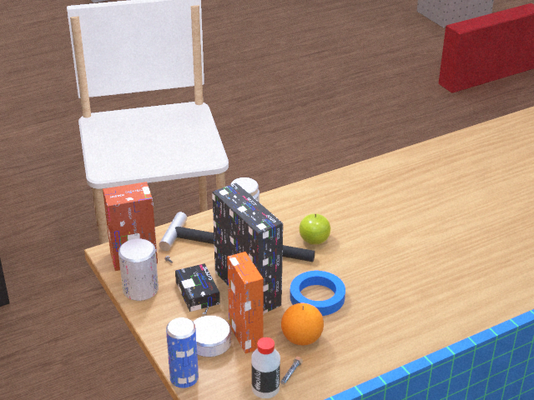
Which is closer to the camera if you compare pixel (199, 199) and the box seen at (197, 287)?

The box seen at (197, 287).

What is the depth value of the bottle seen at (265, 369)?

1.7 metres.

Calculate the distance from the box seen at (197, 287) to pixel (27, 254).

1.5 metres.

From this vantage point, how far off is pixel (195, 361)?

1.7 metres.

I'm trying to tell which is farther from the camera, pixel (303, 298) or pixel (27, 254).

Pixel (27, 254).

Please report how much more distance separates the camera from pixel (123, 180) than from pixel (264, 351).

1.2 metres.

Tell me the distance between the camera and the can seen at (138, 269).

1.9 metres.

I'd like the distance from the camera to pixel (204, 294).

1.9 metres.

